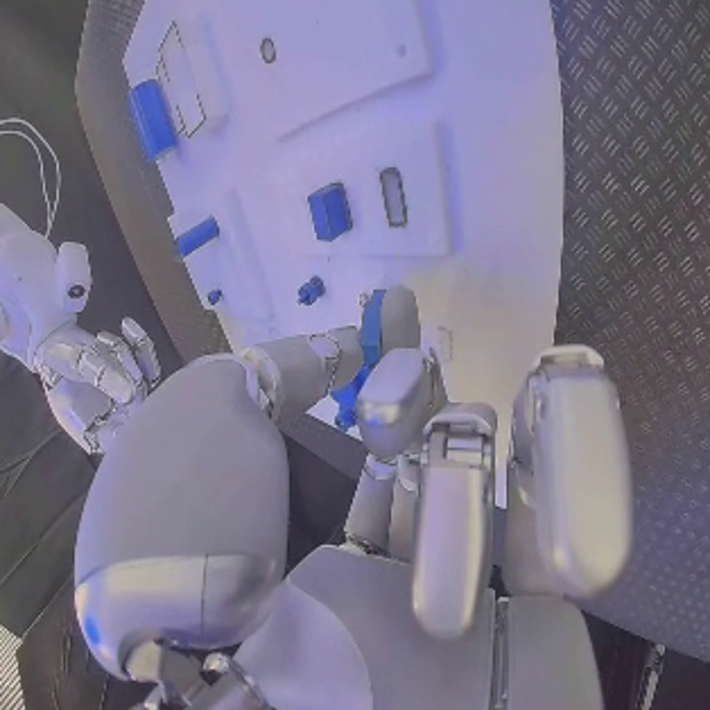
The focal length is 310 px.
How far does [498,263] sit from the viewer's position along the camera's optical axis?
135mm

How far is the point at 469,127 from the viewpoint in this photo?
4.43 inches

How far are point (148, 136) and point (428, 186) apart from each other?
254mm

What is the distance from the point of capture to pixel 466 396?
0.185 metres

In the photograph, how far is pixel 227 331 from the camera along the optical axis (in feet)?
1.206

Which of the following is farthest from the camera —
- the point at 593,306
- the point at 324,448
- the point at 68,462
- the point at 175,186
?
the point at 68,462

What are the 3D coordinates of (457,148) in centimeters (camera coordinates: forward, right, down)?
(12.0, 4.5, -7.2)

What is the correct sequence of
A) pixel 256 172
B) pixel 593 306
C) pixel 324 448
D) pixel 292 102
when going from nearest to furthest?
pixel 593 306, pixel 292 102, pixel 256 172, pixel 324 448

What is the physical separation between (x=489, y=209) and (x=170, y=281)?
488 millimetres

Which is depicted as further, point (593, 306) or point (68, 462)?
point (68, 462)

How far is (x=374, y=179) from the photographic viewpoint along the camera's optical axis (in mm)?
146

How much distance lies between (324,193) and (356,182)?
0.70 inches

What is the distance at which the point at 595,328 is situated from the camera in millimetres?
119

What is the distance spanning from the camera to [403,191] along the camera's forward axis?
140mm

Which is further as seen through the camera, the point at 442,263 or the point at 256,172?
the point at 256,172

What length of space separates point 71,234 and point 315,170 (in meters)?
1.017

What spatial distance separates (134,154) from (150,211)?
72mm

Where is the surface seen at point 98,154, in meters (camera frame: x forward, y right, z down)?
(0.430, -0.498, -0.328)

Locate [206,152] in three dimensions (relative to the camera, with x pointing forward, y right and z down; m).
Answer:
(0.221, -0.122, -0.139)

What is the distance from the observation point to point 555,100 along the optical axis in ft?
0.291

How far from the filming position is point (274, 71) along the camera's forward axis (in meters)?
0.142

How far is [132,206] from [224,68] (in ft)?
1.281

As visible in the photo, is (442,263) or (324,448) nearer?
(442,263)
